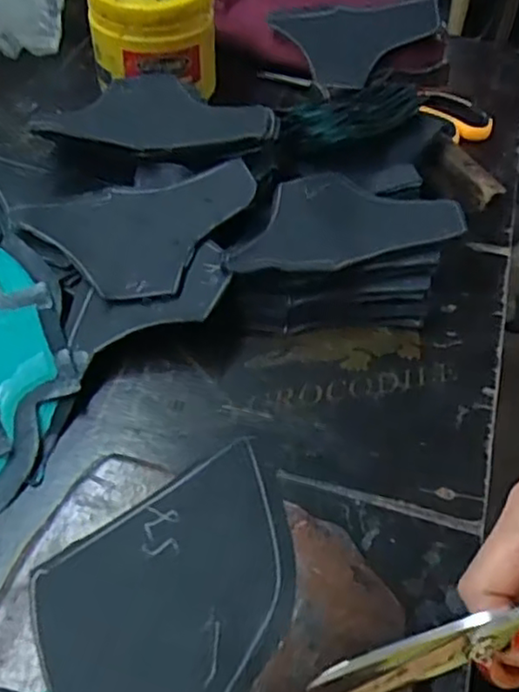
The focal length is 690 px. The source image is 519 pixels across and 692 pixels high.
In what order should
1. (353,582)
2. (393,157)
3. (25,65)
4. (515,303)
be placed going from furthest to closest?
(515,303) → (25,65) → (393,157) → (353,582)

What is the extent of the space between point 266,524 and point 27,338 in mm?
217

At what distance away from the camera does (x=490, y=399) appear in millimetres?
388

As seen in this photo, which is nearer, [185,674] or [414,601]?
[185,674]

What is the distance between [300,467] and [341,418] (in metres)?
0.039

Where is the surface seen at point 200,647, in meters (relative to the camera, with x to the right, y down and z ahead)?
(-0.017, 0.088, 0.201)

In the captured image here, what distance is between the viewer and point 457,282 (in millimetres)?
453

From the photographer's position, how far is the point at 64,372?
37.9 centimetres

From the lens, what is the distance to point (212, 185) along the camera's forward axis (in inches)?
17.02

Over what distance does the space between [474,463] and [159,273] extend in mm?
206

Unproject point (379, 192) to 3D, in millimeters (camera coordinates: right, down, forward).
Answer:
(77, -99, 446)

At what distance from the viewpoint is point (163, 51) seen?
1.761 feet

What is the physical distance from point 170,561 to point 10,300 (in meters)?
0.235

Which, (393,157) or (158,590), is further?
(393,157)

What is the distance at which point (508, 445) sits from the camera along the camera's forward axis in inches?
51.86

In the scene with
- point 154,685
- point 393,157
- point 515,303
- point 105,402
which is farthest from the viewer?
point 515,303

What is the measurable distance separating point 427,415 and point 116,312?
7.26 inches

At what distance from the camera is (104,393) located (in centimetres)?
39.0

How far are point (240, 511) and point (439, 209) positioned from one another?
0.927 ft

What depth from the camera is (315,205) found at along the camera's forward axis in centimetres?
44.2

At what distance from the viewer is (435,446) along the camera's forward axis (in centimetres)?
36.7

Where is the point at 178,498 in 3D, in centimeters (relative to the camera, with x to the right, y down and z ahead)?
(-2.6, 4.9, 22.1)
